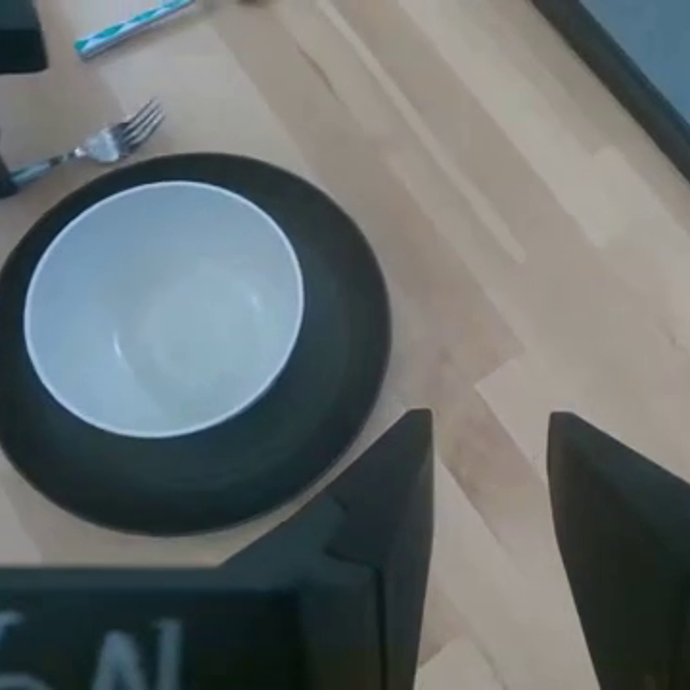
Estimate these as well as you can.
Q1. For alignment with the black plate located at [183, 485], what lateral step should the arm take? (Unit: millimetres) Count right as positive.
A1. -159

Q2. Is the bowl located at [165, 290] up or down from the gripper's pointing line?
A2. down

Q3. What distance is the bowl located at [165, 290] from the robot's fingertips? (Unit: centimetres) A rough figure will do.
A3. 35

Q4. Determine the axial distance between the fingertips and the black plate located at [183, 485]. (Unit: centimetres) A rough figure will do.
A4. 21

